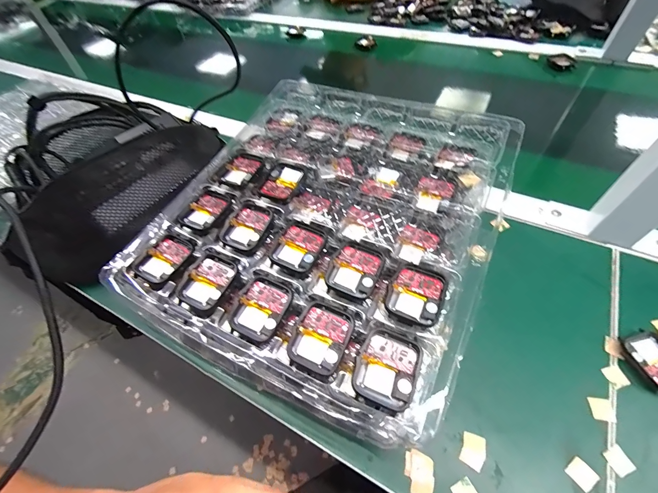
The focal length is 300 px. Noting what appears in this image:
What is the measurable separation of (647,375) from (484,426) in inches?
5.56

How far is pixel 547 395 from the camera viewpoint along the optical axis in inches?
9.70

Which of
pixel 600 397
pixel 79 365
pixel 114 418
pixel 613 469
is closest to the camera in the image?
pixel 613 469

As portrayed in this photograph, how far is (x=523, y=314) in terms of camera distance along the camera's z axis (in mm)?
285

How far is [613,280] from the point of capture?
0.980 feet

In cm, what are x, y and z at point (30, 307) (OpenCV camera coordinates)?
(-113.1, 23.2, 114.5)

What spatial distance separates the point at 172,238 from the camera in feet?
0.869

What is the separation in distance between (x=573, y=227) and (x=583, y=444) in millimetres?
220

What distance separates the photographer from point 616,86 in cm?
55.6

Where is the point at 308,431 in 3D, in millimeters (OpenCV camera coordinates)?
(-17, 154, 252)

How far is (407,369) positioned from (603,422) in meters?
0.177

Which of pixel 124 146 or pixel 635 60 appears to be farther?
pixel 635 60

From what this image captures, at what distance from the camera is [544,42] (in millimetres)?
601

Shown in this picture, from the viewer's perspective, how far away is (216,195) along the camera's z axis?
11.37 inches

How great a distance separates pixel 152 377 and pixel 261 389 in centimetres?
93.1

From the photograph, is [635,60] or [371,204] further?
[635,60]

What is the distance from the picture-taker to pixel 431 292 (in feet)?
0.710

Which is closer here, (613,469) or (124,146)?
(613,469)

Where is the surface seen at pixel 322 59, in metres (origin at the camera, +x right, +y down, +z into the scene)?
(-0.024, -0.735, 1.186)

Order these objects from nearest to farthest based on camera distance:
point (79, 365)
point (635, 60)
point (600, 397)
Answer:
point (600, 397) → point (635, 60) → point (79, 365)

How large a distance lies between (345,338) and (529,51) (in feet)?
2.273

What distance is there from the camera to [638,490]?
21.1cm

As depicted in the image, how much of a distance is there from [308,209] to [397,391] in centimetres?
16.4
